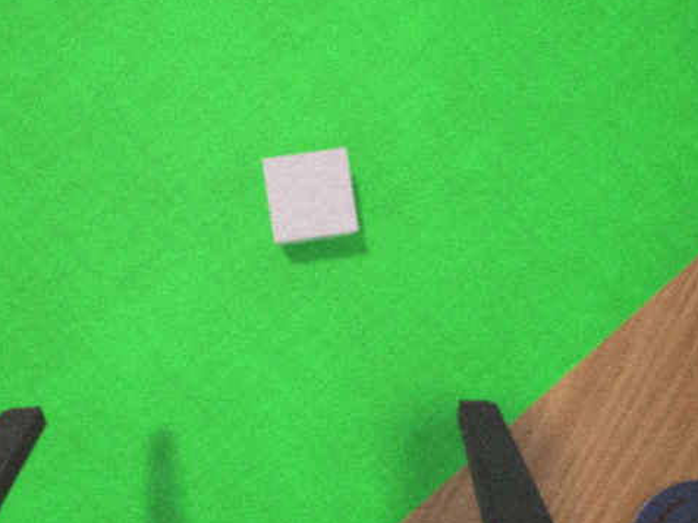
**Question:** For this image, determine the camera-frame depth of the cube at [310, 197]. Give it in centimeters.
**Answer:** around 17.4 centimeters

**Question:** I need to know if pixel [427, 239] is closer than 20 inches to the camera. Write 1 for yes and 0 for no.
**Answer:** 1

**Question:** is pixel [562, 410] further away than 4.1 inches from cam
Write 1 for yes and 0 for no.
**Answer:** 1

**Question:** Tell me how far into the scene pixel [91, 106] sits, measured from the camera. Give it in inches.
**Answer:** around 7.7 inches

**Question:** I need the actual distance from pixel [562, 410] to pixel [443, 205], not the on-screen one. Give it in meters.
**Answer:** around 0.083 meters

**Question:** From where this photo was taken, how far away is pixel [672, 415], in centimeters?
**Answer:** around 21.0 centimeters

